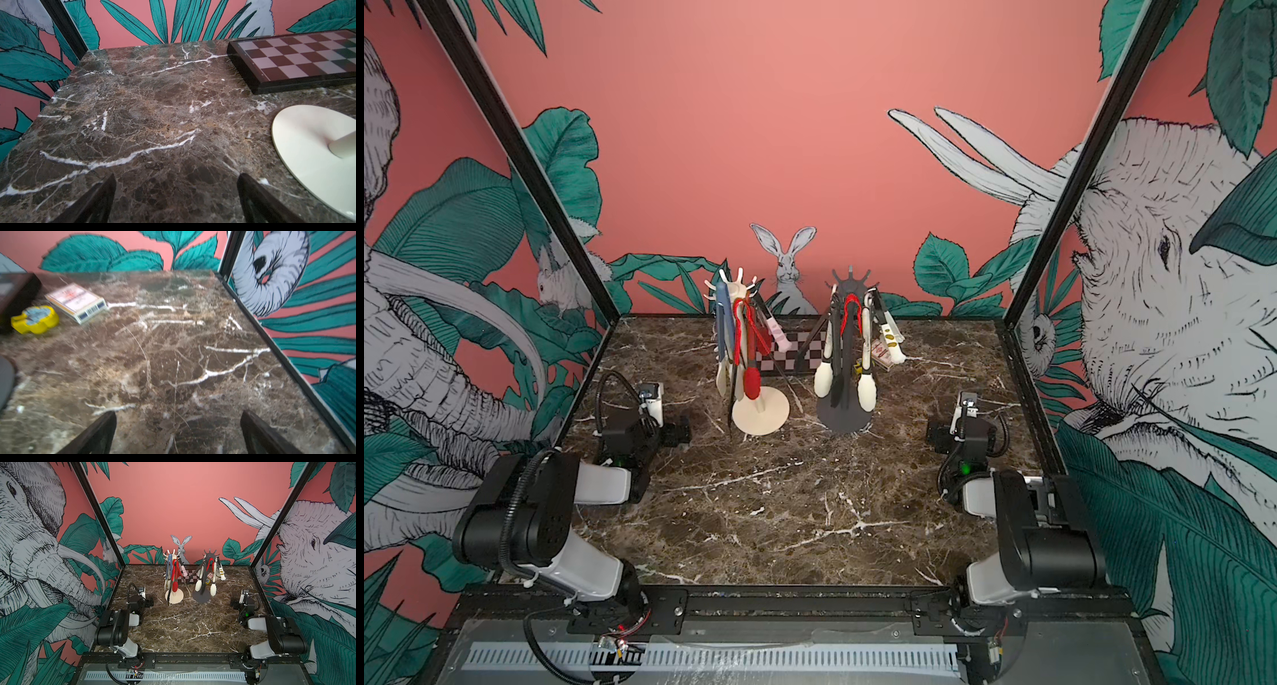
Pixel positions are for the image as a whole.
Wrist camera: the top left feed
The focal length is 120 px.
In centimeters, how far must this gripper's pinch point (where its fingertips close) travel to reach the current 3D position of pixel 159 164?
7.2

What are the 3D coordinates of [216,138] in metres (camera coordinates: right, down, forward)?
(0.060, 0.040, 0.180)

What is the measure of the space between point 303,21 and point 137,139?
1.882 feet

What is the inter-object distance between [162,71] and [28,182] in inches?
10.40

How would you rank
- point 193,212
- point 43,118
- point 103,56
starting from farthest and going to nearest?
point 103,56, point 43,118, point 193,212

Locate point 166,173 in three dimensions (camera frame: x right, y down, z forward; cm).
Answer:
(-1.1, 7.6, 15.5)

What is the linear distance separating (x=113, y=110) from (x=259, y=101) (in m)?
0.256

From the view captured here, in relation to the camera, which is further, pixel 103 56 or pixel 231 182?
pixel 103 56

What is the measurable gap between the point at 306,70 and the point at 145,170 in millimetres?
302

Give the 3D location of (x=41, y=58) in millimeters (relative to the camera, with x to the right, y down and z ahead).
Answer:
(-310, -107, 290)

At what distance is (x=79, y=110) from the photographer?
22.8 cm

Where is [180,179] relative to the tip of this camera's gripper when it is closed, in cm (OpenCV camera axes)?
(0.6, 3.0, 5.5)

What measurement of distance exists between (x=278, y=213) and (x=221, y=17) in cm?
43.2

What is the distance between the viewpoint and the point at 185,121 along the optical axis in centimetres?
20.0

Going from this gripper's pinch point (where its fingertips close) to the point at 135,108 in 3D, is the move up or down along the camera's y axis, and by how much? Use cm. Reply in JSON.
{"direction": "up", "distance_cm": 4.9}

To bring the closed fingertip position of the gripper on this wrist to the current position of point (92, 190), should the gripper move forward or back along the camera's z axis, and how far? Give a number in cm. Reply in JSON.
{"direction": "back", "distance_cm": 2.0}

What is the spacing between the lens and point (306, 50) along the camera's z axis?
0.250 m

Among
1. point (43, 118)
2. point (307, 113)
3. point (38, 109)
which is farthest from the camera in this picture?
point (38, 109)

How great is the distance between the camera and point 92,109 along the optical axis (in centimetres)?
22.9

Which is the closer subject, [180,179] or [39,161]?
[180,179]

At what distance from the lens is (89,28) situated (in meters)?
0.363

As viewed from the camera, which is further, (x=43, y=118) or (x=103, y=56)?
(x=103, y=56)

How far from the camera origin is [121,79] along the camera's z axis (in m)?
0.278

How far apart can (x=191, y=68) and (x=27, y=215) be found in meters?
0.318

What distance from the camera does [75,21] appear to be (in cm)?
35.1

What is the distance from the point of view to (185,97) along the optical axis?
232 mm

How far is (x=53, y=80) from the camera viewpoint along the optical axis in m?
0.316
